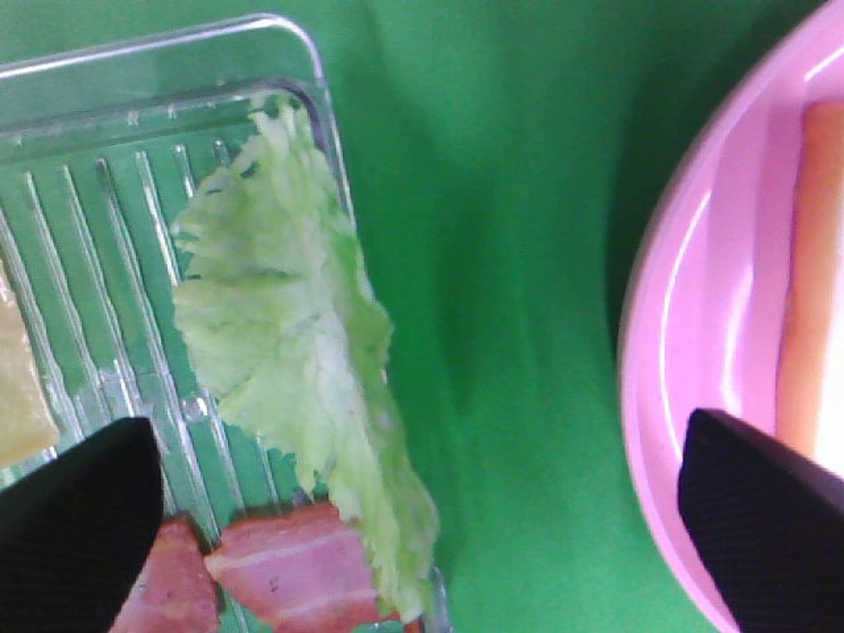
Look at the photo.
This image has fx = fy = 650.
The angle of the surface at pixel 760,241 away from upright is 88 deg.
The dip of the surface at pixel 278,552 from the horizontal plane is 5 deg.
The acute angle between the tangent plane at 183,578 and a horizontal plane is 3 deg.
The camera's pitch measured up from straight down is 19 deg.
